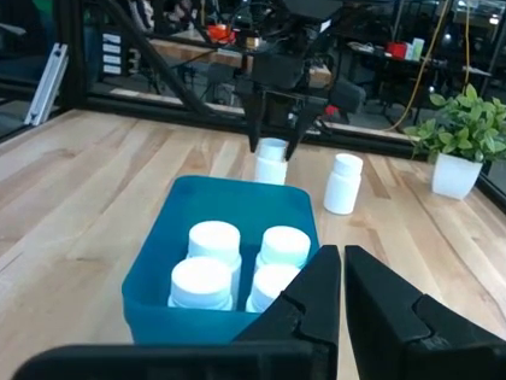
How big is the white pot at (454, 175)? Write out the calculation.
Physical size ≈ 6.2 cm
Edge pixels: (434, 172), (475, 182)
Size in pixels = √((475 − 434)² + (182 − 172)²) = 42 px
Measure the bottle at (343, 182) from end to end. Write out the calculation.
Physical size ≈ 7.4 cm
Edge pixels: (337, 212), (349, 155)
Size in pixels = √((349 − 337)² + (212 − 155)²) = 58 px
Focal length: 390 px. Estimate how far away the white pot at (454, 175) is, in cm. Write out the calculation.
Depth = focal length × physical size ÷ size in pixels = 390 × 6.2 ÷ 42 = 57.6 cm
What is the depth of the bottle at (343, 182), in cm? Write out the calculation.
Depth = focal length × physical size ÷ size in pixels = 390 × 7.4 ÷ 58 = 49.8 cm
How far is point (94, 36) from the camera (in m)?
0.677
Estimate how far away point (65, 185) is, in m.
0.442
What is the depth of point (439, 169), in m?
0.595
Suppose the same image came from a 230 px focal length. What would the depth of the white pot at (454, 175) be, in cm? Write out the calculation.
Depth = focal length × physical size ÷ size in pixels = 230 × 6.2 ÷ 42 = 34.0 cm
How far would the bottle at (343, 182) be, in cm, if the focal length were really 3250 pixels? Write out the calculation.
Depth = focal length × physical size ÷ size in pixels = 3250 × 7.4 ÷ 58 = 414.7 cm
